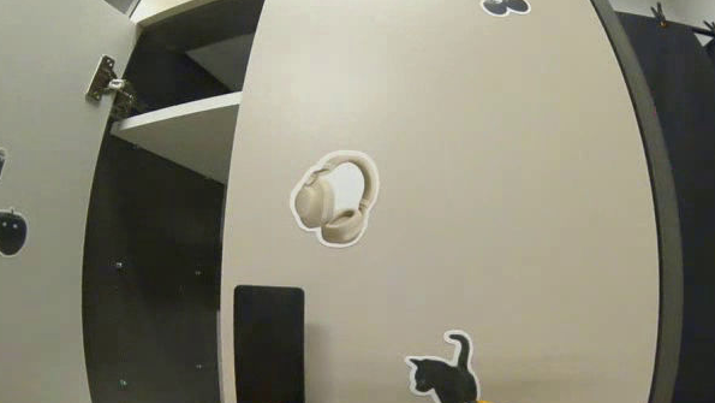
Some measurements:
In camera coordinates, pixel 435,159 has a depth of 232 millimetres.
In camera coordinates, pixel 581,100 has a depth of 222 millimetres.
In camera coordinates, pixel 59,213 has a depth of 302 millimetres.
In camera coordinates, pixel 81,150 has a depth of 334 millimetres.
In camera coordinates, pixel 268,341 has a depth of 189 millimetres.
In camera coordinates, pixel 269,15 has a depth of 300 millimetres.
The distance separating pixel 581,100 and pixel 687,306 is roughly 635 millimetres.
